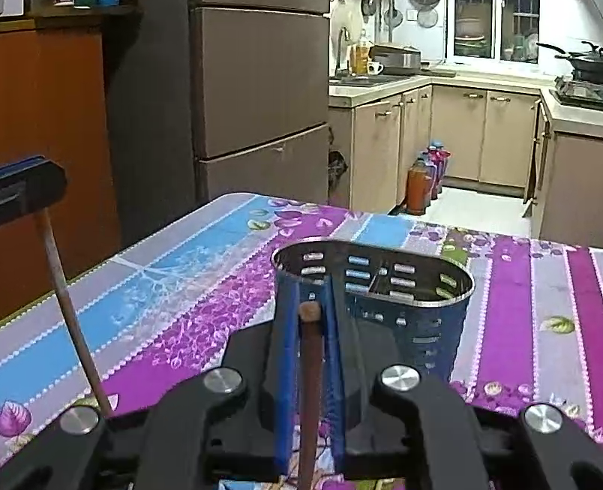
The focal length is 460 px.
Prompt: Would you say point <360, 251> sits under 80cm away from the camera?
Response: yes

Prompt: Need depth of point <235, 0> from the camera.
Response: 93.5cm

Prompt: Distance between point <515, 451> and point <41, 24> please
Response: 105.3cm

